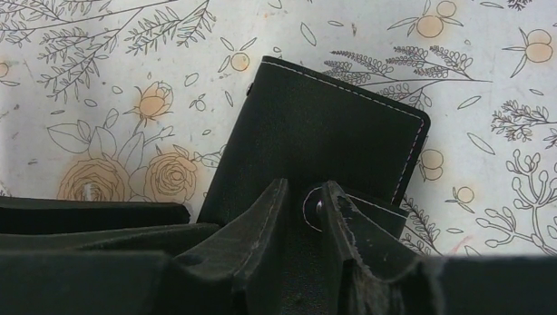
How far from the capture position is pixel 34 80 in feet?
0.69

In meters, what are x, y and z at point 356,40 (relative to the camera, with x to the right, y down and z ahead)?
(0.036, -0.054, 0.176)

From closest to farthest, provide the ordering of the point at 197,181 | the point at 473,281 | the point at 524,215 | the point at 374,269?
the point at 473,281, the point at 374,269, the point at 524,215, the point at 197,181

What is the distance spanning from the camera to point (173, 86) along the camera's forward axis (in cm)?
19.4

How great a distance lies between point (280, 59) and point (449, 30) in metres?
0.08

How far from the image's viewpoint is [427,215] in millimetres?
164

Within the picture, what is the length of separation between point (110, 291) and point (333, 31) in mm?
166

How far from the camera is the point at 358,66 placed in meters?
0.17

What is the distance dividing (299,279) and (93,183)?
0.368 ft

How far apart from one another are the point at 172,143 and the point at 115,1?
0.08 m

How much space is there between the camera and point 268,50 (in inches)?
7.28

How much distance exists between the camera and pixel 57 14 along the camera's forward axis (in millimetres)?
211

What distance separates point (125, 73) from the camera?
0.655 feet

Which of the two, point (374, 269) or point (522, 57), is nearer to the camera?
point (374, 269)

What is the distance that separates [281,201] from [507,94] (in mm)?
112

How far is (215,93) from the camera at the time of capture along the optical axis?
0.620 ft

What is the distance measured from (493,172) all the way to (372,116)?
5.8cm

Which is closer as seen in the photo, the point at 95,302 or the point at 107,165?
the point at 95,302

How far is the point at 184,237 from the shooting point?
0.14 meters

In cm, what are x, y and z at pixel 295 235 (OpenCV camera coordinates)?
(0.7, 3.1, 16.0)

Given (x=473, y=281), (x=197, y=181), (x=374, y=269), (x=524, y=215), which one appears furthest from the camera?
(x=197, y=181)

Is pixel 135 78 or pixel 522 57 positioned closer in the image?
pixel 522 57

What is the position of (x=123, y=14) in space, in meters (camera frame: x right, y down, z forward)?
(-0.079, -0.073, 0.203)
